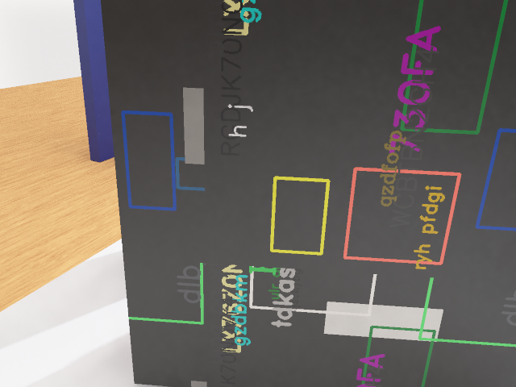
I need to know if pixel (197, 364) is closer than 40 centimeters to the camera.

yes

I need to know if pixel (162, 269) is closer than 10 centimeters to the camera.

no

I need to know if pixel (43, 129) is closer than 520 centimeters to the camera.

yes

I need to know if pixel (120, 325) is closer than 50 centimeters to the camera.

yes

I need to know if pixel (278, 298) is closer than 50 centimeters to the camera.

yes

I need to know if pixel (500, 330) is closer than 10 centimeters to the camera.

no

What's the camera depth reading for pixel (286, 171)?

about 19.3 centimeters

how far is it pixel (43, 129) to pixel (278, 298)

about 358.3 centimeters

